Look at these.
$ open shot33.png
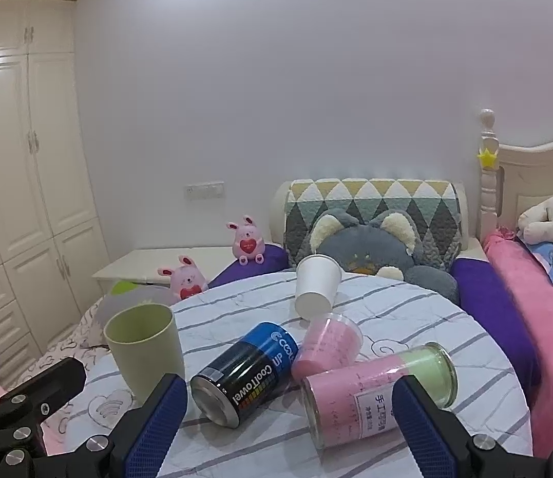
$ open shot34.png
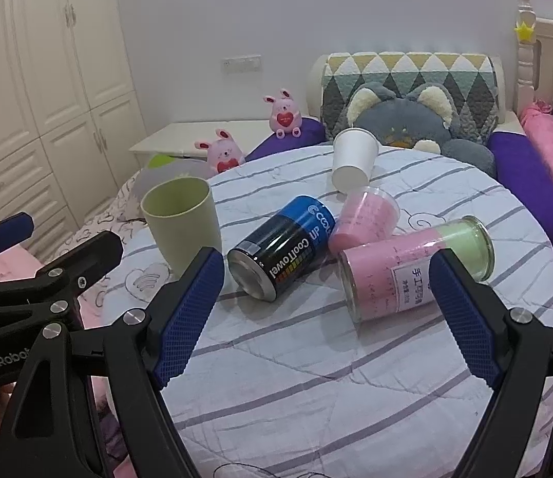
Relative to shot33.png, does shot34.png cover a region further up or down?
down

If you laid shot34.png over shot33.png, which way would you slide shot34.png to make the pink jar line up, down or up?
down

